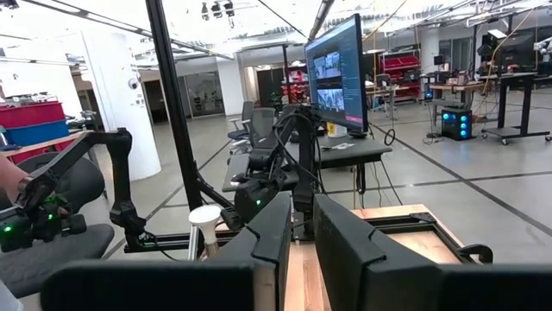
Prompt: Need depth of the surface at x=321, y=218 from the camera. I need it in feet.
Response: 0.3 feet

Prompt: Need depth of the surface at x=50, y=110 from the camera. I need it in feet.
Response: 10.7 feet

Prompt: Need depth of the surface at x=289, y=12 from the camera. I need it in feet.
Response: 15.6 feet

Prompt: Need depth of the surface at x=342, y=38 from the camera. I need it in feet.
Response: 3.7 feet

